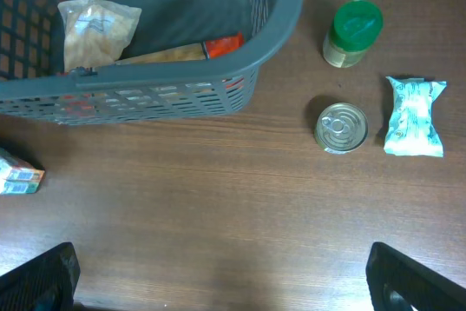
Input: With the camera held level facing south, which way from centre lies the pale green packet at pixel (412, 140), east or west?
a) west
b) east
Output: a
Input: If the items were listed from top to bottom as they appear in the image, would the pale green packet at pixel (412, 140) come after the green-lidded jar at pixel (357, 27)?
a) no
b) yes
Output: b
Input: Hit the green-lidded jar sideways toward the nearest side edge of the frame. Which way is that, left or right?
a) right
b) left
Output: a
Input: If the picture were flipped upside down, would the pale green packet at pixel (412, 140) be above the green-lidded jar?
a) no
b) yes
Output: b
